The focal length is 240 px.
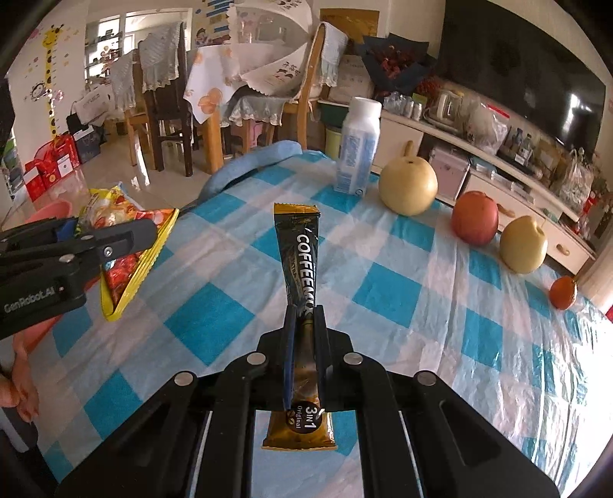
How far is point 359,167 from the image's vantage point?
290 millimetres

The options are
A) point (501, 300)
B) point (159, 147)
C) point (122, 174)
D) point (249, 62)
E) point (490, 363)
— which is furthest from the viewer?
point (122, 174)

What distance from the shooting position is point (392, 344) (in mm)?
167

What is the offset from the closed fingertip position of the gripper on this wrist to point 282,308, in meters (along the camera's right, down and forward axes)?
(-0.021, 0.007, 0.054)

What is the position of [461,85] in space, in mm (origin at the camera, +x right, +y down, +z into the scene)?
(888, -978, 885)

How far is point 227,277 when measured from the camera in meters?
0.20

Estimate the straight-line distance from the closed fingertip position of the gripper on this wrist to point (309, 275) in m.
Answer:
0.03

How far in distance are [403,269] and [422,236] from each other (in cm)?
7.5

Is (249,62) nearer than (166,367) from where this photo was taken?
No

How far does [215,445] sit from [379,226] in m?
0.27

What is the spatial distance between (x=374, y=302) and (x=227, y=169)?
27.8cm

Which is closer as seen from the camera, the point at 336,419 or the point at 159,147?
the point at 336,419

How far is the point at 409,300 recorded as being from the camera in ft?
0.66

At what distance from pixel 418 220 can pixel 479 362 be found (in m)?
0.20

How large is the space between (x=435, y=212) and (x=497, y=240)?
12.2 cm

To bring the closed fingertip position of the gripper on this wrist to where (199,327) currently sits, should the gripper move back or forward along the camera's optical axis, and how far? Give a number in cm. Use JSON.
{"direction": "forward", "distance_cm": 3.3}

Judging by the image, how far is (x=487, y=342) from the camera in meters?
0.17

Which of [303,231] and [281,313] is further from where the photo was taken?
[281,313]

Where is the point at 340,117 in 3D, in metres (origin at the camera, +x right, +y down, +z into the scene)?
(0.191, -0.813, 1.240)

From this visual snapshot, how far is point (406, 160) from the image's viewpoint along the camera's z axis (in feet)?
0.89

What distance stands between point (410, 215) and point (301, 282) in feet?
0.74

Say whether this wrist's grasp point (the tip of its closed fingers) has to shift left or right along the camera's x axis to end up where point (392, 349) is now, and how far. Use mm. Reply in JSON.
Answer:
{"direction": "right", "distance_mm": 64}

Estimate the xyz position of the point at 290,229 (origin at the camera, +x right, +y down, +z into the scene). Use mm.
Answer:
(-11, -16, 151)

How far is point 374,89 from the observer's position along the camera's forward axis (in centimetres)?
108.8

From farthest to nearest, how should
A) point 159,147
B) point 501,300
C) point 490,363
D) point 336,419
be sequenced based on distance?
point 159,147, point 501,300, point 490,363, point 336,419

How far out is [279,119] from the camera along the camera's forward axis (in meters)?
1.16

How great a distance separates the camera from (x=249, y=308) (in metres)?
0.18
